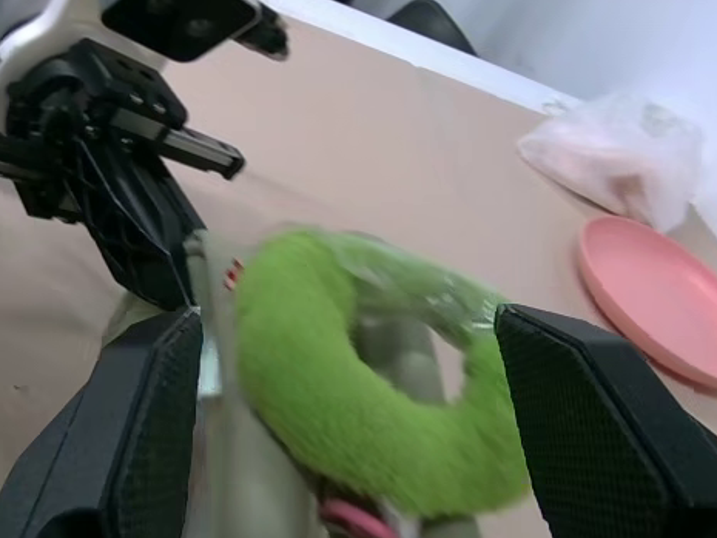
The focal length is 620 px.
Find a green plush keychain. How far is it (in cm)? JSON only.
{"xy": [441, 461], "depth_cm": 13.4}
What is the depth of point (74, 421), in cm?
7.0
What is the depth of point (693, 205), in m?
0.742
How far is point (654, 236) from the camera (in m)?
0.621
